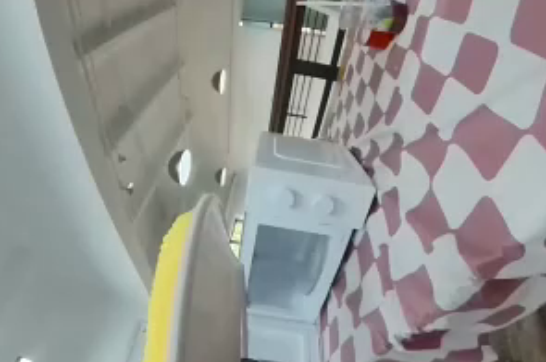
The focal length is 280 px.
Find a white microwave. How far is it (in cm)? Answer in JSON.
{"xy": [308, 194], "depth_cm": 52.3}
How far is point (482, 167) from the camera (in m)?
0.24
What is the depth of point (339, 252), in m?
0.63
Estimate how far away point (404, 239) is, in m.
0.39
